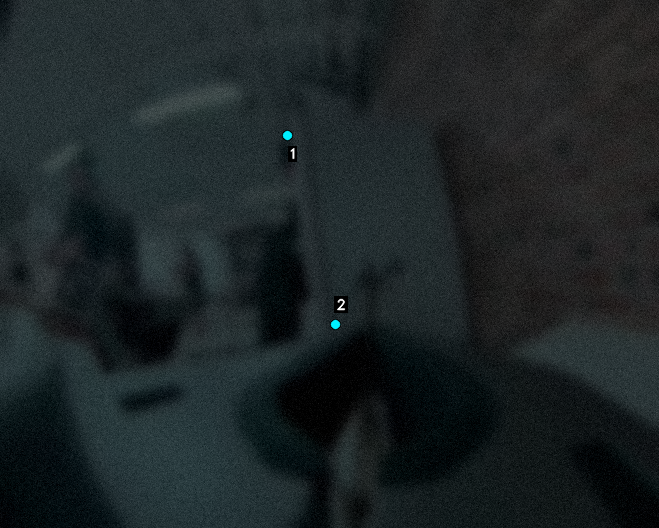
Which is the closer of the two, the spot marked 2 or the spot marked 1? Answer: The spot marked 2
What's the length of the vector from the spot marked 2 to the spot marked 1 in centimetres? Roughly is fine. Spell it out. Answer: Three hundred five centimetres
